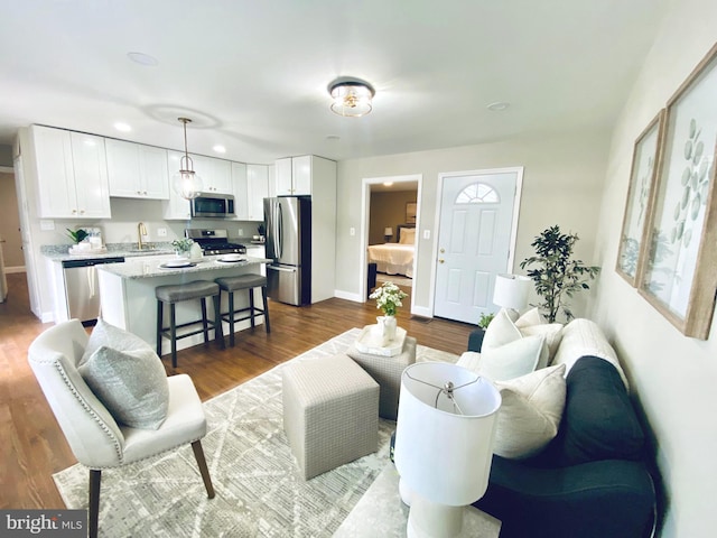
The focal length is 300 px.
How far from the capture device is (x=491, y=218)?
385 centimetres

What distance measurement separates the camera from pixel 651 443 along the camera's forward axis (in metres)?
1.02

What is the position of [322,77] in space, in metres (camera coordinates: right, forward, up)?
(-0.26, 2.15, 1.38)

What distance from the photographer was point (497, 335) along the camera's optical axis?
170 centimetres

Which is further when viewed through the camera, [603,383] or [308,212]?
[308,212]

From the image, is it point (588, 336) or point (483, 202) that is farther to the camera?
point (483, 202)

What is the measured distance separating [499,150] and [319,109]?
2.31 meters

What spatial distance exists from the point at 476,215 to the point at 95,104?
13.9 feet

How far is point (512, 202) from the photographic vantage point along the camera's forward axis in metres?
3.68

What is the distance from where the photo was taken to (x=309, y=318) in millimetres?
4301

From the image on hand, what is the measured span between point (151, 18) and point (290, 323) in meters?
3.26

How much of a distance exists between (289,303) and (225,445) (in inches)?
124

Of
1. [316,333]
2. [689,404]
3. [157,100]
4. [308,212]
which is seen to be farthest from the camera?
[308,212]

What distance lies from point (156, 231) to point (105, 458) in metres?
4.51

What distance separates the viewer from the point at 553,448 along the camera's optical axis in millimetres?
1051

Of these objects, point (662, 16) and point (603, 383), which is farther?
point (662, 16)

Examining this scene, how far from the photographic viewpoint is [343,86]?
2.19 m

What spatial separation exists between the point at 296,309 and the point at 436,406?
4052 millimetres

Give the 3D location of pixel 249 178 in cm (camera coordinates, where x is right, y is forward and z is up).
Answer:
(-204, 557, 168)

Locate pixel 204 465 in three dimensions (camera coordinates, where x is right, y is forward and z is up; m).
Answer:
(-0.77, 1.49, -0.98)

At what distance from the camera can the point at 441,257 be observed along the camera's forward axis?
4273mm

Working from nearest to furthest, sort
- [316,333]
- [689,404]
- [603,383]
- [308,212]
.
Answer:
[689,404]
[603,383]
[316,333]
[308,212]

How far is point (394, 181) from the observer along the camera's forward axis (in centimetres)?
466
